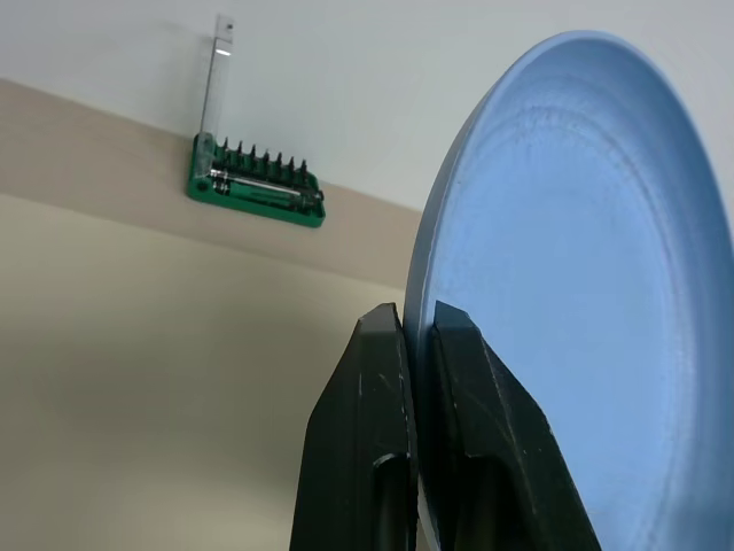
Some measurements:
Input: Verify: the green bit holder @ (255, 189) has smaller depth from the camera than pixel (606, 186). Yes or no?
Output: No.
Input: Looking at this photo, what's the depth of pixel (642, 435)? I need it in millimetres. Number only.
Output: 180
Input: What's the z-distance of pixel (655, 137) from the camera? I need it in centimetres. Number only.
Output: 18
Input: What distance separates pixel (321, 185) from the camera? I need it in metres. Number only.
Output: 0.61
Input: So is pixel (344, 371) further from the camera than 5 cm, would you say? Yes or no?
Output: Yes.
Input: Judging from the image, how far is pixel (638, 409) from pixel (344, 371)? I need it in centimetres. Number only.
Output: 16
